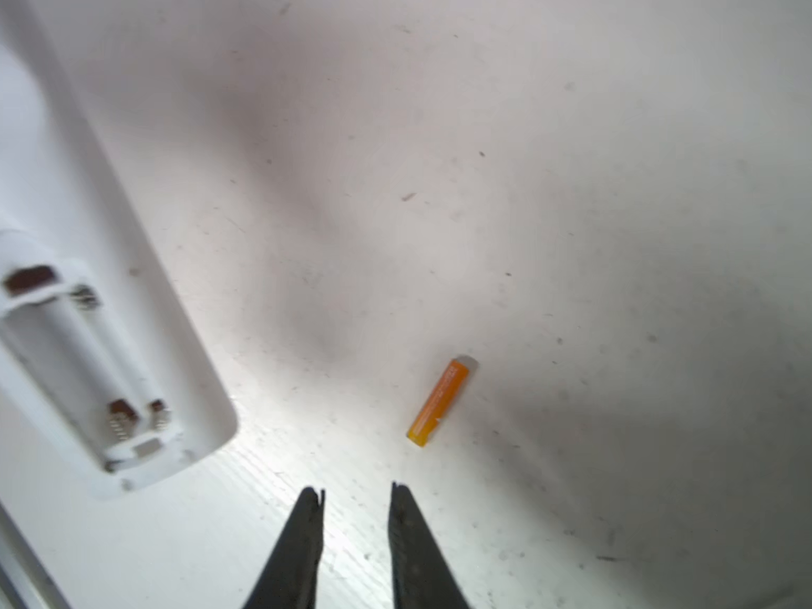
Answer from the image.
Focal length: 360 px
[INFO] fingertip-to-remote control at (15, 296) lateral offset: 3.2 inches left
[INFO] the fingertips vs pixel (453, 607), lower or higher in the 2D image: higher
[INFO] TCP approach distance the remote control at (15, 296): 0.7 inches
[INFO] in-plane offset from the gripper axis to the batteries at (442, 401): 1.8 inches right, 1.4 inches down
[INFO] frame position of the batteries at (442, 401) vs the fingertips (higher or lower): higher
